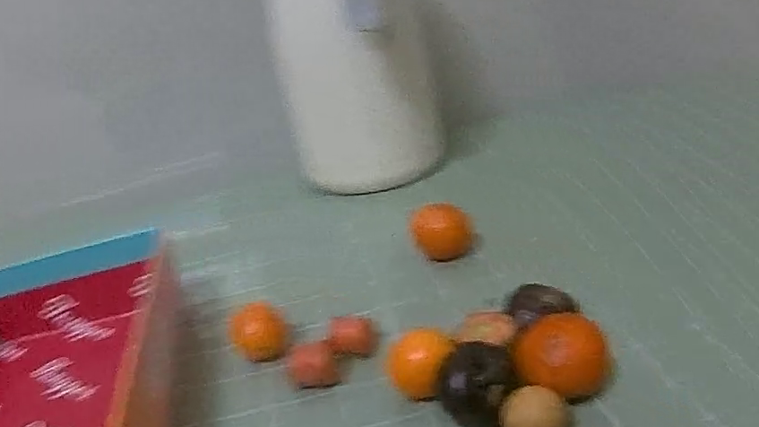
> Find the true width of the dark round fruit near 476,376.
About 31mm.
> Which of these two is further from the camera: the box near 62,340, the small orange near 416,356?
The box.
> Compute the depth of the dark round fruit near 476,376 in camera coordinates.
About 274mm.
